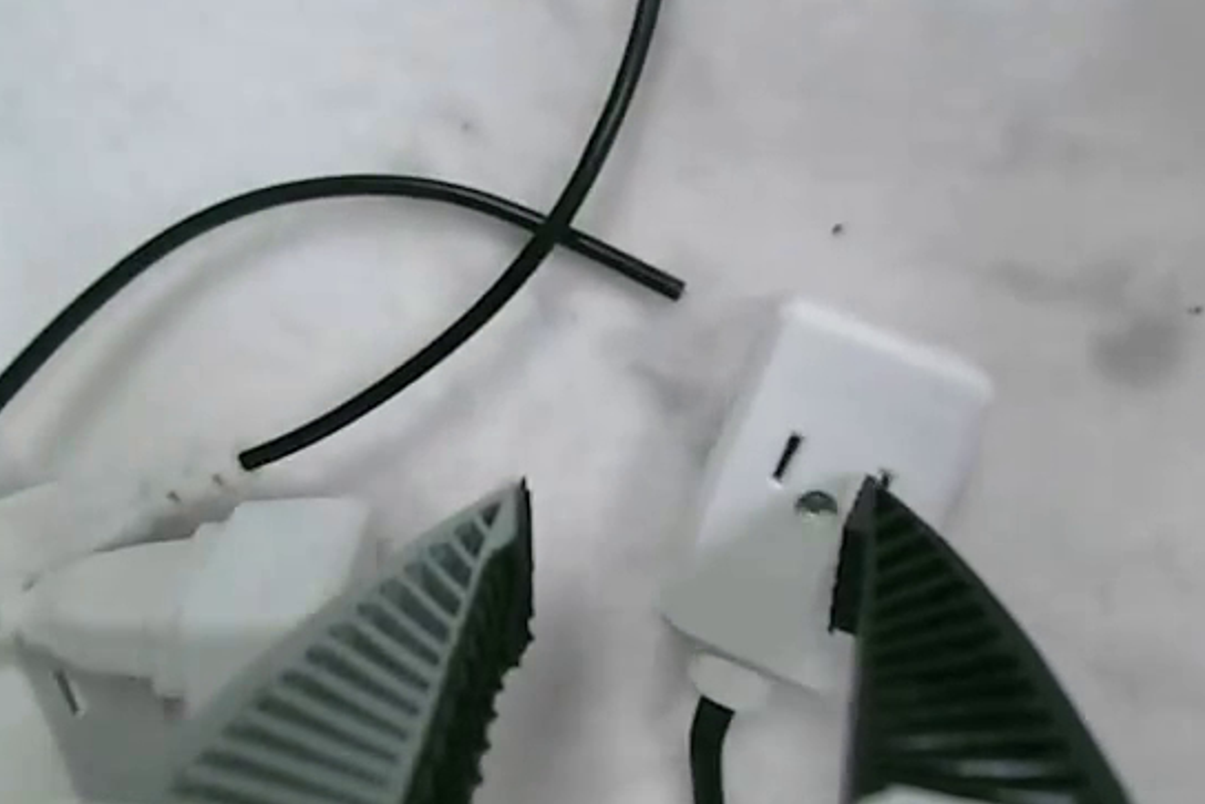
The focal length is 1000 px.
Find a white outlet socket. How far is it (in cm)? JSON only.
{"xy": [842, 402], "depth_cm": 13.0}
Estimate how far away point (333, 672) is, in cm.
9.4
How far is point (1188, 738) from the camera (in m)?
0.143
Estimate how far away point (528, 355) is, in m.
0.154
